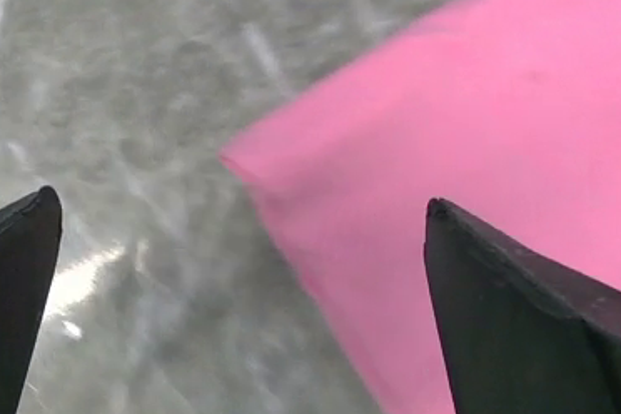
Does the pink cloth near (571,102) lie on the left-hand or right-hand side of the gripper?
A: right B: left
A: right
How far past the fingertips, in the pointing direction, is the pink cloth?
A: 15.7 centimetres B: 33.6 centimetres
A: 15.7 centimetres
